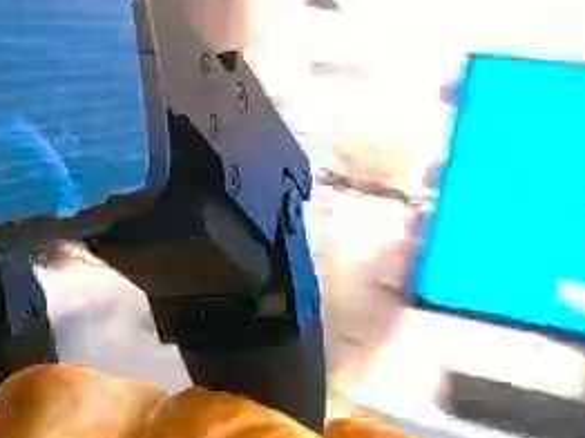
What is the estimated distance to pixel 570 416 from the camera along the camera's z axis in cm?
121.4

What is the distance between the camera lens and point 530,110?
1.223 meters

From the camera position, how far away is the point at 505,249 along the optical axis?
1.224 meters

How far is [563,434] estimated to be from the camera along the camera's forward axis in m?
1.127

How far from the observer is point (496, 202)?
122.9 centimetres
